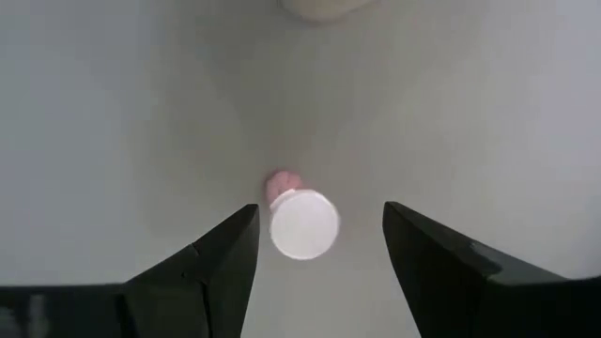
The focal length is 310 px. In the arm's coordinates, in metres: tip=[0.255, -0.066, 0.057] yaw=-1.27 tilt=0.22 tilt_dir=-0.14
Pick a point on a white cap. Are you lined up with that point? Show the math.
White cap: at (304, 223)
Going straight down, the gripper lands at: (324, 211)
Error right in the image ~ -0.008 m
Error up in the image ~ -0.005 m
Image right, in the arm's axes = (cos(yaw), sin(yaw)) = (cos(-1.27), sin(-1.27)) = (0.296, -0.955)
Image up, in the arm's axes = (-sin(yaw), cos(yaw)) = (0.955, 0.296)
Move = error right * image right + error up * image up = -0.008 * (0.296, -0.955) + (-0.005) * (0.955, 0.296) = (-0.007, 0.006) m
Target = tip + move = (0.255, -0.066) + (-0.007, 0.006) = (0.248, -0.060) m
Distance to move = sqrt((-0.007)**2 + 0.006**2) = 0.009 m
Lined up (within 0.02 m)? 0.009 < 0.02, so yes
